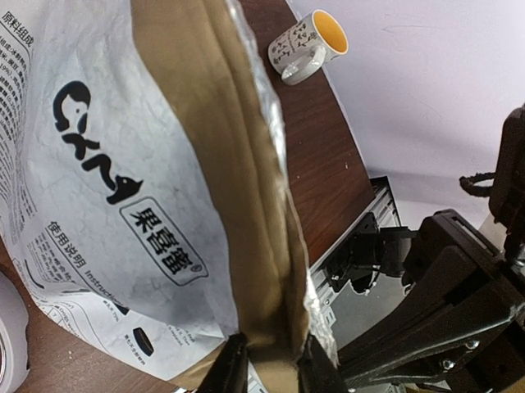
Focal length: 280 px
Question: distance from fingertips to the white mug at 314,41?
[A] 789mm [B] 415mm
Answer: [B] 415mm

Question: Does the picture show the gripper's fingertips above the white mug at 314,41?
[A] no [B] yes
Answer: [A] no

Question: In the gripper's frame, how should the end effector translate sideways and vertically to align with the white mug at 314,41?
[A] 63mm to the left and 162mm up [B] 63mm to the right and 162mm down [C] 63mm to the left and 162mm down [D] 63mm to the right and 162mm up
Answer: [D] 63mm to the right and 162mm up

